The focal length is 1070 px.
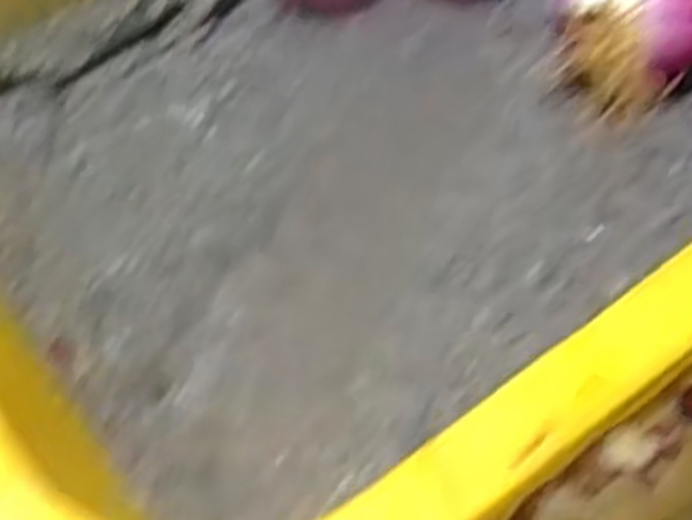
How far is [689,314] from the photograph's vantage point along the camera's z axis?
9.50 inches

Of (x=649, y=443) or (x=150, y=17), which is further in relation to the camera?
(x=150, y=17)

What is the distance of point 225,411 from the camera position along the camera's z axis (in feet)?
1.718

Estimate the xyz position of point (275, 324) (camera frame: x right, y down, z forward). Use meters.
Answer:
(-0.036, 0.034, 0.550)

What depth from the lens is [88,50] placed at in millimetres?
616

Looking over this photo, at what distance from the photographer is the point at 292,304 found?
555mm

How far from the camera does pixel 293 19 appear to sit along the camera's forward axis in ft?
2.143

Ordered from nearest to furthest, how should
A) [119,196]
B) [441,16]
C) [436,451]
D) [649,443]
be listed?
[436,451]
[649,443]
[119,196]
[441,16]

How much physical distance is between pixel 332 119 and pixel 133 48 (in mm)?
126

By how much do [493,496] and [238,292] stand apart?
35.2 cm

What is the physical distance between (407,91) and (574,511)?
0.847ft

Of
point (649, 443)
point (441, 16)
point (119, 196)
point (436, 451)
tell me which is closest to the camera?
point (436, 451)

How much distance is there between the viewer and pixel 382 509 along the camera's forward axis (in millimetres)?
215

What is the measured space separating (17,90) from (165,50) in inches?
3.49

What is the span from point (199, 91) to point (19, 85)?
0.329 ft

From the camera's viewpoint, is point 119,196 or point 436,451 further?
point 119,196

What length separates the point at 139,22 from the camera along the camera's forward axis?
625 mm

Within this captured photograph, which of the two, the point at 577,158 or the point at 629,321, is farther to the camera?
the point at 577,158

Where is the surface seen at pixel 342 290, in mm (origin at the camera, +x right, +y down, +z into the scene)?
(-2, 16, 558)

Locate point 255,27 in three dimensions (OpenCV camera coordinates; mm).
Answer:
(-55, -140, 652)

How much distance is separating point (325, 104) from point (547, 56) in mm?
137

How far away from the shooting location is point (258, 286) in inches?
22.00

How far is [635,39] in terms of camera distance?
0.572m
